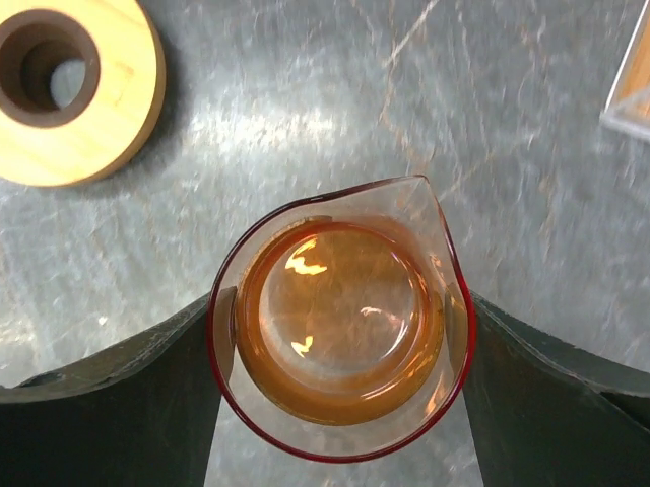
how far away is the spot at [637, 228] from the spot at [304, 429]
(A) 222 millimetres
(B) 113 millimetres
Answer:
(A)
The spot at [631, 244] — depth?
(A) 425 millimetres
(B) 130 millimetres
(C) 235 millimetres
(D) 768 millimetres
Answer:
(C)
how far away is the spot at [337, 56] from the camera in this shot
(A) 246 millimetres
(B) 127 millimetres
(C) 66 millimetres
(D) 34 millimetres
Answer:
(A)
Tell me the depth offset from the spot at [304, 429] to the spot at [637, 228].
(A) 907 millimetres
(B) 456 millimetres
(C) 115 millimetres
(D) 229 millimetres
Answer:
(C)
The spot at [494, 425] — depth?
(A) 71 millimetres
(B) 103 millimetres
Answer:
(B)
